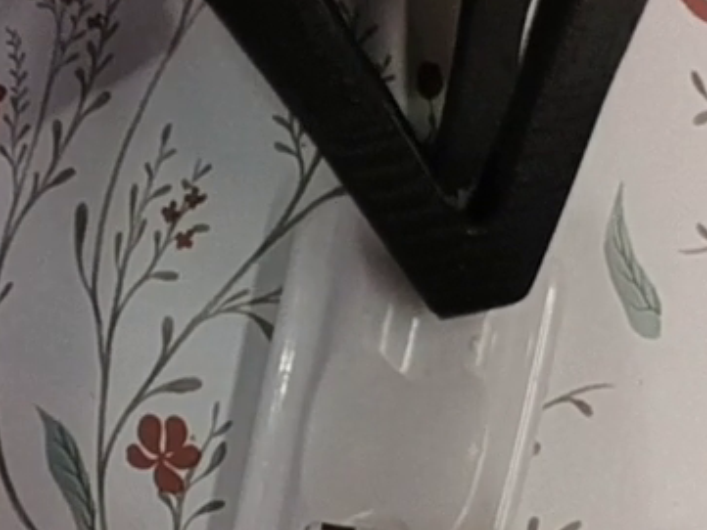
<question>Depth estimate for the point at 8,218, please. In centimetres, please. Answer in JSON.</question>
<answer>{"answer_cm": 13.0}</answer>
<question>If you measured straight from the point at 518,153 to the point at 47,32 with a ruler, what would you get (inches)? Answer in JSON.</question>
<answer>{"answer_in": 4.3}</answer>
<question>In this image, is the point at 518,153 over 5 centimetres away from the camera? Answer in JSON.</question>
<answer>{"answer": true}</answer>
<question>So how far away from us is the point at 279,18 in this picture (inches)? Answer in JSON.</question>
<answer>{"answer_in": 2.8}</answer>
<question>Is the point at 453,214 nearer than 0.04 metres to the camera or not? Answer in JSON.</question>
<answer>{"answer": false}</answer>
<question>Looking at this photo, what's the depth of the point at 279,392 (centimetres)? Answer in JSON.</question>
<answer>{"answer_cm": 12.5}</answer>
